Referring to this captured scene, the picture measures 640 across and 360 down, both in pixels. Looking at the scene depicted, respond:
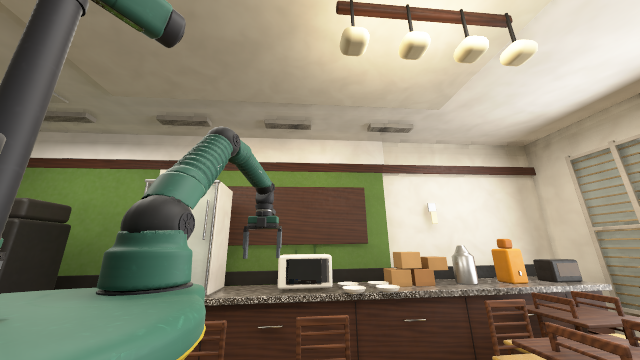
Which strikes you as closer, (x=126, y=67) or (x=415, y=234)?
(x=126, y=67)

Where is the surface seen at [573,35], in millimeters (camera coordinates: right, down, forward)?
(2349, -1339, 2160)

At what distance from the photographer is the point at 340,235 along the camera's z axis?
3.600 m

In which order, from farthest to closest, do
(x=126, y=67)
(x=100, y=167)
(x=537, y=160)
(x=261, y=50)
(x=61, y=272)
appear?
(x=537, y=160), (x=100, y=167), (x=61, y=272), (x=126, y=67), (x=261, y=50)

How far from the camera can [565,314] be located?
7.428ft

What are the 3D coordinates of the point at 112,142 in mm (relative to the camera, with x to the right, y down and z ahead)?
(-3311, -598, 3719)

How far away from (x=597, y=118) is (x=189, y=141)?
6.247 meters

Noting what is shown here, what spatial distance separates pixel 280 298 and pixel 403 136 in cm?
319.8

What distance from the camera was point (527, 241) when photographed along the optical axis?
399.9cm

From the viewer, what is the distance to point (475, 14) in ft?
5.491

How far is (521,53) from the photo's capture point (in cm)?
153.9

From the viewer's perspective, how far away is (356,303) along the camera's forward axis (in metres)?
2.579

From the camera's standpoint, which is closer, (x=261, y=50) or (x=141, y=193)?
(x=261, y=50)

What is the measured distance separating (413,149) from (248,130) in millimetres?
2938

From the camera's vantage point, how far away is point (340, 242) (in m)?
3.570

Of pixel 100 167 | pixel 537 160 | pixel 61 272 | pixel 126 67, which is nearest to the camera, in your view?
pixel 126 67

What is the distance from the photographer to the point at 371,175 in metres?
3.986

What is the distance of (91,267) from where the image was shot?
10.533ft

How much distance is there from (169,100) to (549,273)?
5.435m

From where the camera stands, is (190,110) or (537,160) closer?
(190,110)

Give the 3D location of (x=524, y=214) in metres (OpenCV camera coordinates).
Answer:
(3.629, 0.612, 4.136)

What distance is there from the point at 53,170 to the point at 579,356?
20.026 ft

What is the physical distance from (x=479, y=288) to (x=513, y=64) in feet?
7.770
